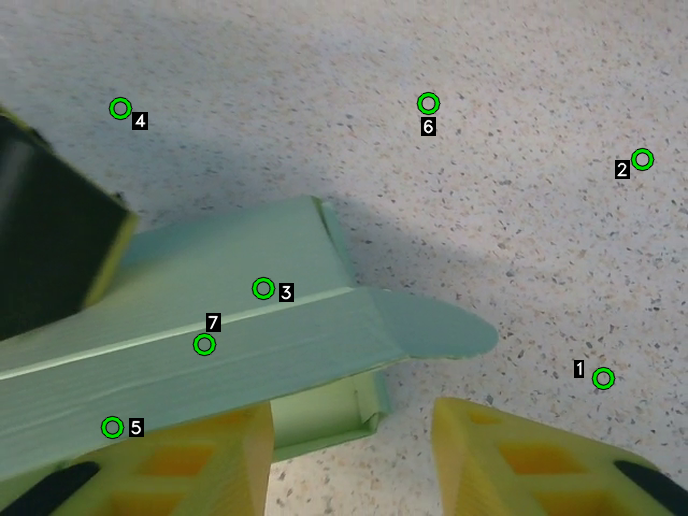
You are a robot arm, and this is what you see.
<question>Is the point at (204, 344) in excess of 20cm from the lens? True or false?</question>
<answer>false</answer>
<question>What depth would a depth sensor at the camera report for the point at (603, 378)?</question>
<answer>20.0cm</answer>
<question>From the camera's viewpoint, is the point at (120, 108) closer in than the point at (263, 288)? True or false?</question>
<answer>false</answer>
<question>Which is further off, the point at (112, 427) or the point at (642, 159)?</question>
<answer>the point at (642, 159)</answer>
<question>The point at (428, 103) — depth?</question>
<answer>28.3cm</answer>
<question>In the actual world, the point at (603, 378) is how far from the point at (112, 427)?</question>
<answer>20.8cm</answer>
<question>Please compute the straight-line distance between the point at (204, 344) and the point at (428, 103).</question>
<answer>24.0cm</answer>
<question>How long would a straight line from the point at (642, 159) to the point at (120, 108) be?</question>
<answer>34.3cm</answer>
